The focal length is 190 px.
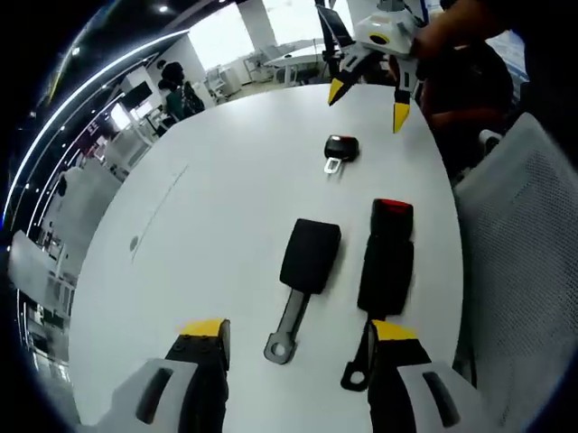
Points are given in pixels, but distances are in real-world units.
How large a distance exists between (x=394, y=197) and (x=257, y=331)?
0.245 m

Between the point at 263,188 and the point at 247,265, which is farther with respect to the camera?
the point at 263,188

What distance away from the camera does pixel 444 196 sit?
0.218 meters

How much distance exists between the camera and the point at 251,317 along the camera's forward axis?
0.201 m

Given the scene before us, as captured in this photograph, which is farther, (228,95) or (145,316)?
(228,95)

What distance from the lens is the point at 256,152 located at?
373 millimetres

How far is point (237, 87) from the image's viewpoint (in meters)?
3.286

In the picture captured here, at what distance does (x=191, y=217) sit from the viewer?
318 mm

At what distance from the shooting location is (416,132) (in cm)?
30.5

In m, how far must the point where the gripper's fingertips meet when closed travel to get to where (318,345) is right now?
0.083

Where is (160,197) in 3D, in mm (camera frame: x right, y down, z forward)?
(-356, -86, 401)

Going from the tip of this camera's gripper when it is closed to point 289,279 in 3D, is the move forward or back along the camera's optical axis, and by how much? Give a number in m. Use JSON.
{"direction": "forward", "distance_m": 0.077}

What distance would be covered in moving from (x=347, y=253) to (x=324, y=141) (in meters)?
0.234

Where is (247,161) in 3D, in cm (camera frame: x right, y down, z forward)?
(-10.1, -13.8, 36.1)

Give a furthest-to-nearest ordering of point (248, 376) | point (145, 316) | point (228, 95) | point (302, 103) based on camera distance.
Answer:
point (228, 95)
point (302, 103)
point (145, 316)
point (248, 376)

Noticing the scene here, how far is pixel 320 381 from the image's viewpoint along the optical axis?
5.84 inches

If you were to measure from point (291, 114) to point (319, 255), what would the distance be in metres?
0.420

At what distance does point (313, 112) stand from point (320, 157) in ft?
0.672

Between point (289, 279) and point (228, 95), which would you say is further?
point (228, 95)

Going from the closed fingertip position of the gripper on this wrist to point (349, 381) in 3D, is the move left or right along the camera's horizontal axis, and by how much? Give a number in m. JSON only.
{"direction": "right", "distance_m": 0.047}

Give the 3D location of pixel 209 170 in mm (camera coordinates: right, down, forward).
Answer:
(-199, -134, 387)

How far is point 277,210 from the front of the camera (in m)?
0.273

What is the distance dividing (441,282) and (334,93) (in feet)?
1.020

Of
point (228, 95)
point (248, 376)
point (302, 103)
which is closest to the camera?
point (248, 376)

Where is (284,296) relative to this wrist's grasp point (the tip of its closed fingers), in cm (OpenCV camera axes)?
(-1.7, 1.6, 9.1)

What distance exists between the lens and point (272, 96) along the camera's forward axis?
0.585 m

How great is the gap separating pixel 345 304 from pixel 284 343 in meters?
0.076
